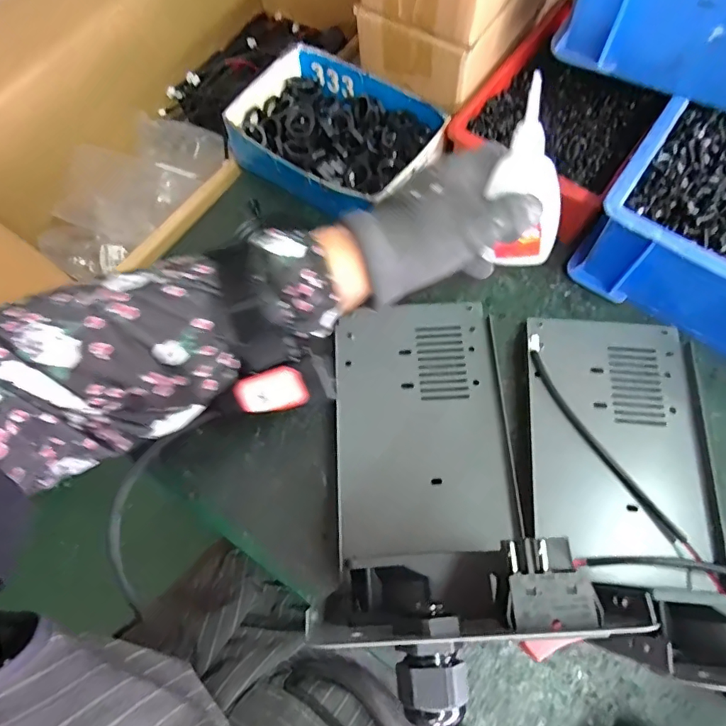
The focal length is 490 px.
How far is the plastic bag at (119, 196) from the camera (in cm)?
60.1
